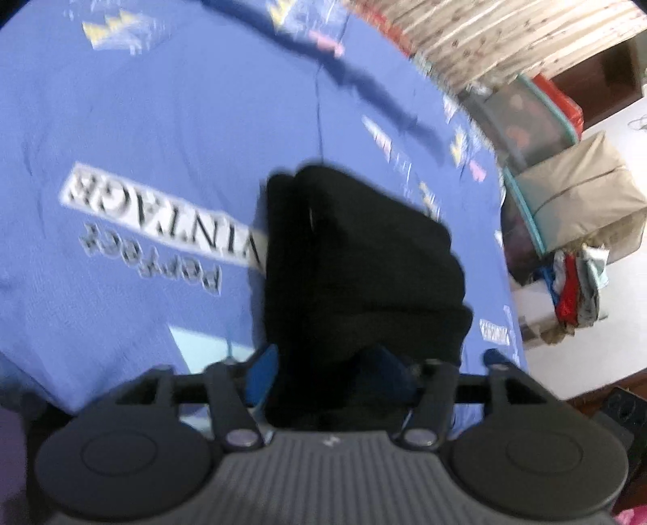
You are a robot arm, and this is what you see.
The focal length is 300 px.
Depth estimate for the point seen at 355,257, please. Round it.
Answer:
18 cm
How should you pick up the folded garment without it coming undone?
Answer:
Grip through all of its folded layers at once and lift slowly, keeping it level so it doesn't unfold.
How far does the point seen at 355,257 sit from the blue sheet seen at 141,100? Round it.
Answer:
22 cm
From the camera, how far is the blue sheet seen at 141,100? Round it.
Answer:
18 cm
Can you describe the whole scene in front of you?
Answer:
A folded dark cloth lies on a printed sheet with lettering and colourful shapes, just ahead of your two gripper fingers. Off to the right there are storage containers, a beige covered bundle and a small pile of fabrics near a white wall. A patterned cream-coloured fabric hangs at the top right.
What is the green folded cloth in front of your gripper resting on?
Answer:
The folded cloth in front of your gripper is black, not green, and it rests on a blue printed sheet.
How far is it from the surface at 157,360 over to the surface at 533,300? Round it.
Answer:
95 cm
